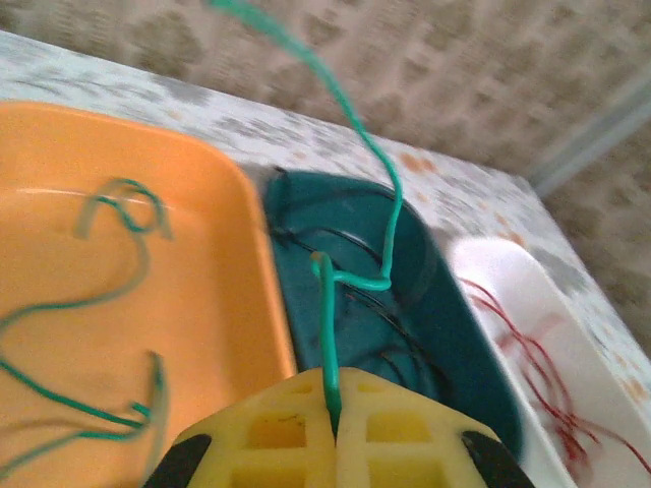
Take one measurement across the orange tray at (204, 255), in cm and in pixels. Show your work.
Physical span: about 19.2 cm
Opposite edges: (148, 126), (148, 467)
Span in the image = 467 - 126 = 341 px
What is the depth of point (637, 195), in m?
0.664
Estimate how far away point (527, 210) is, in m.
0.682
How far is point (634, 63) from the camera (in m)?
0.606
